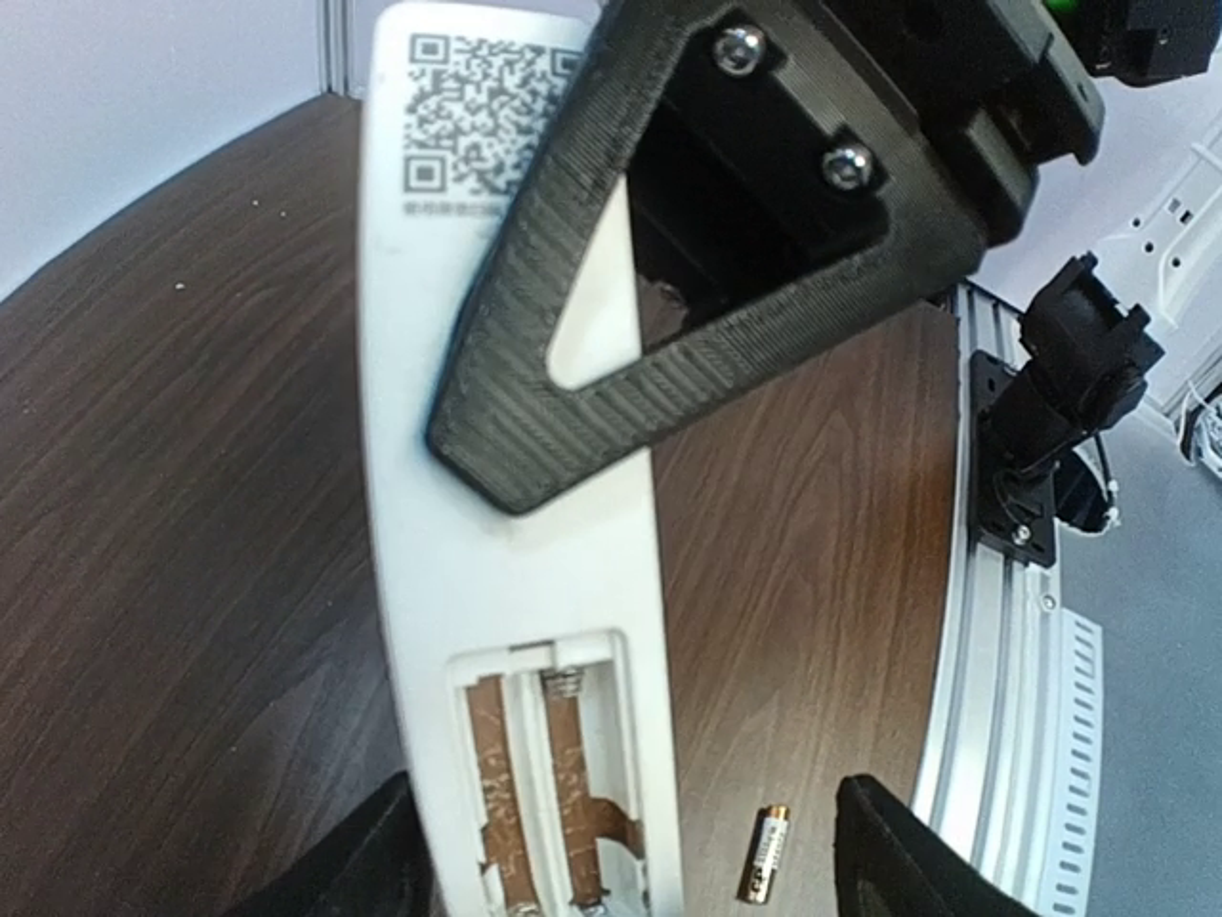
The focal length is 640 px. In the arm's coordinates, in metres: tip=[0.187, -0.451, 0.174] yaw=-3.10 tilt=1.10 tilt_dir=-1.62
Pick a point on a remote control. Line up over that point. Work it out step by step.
Remote control: pixel (516, 612)
Where the gripper would land: (634, 811)
Gap right in the image ~ -0.020 m
Gap up in the image ~ 0.017 m
Image right, in the arm's axes = (cos(yaw), sin(yaw)) = (cos(-3.10), sin(-3.10)) = (-0.999, -0.042)
Image up, in the arm's axes = (-sin(yaw), cos(yaw)) = (0.042, -0.999)
Move = gap right * image right + gap up * image up = -0.020 * (-0.999, -0.042) + 0.017 * (0.042, -0.999) = (0.021, -0.016) m
Goal = tip + move = (0.187, -0.451) + (0.021, -0.016) = (0.208, -0.467) m
Length of the move = sqrt(0.021**2 + (-0.016)**2) = 0.026 m
Lined up to begin with (within 0.02 m)? 0.026 >= 0.02, so no
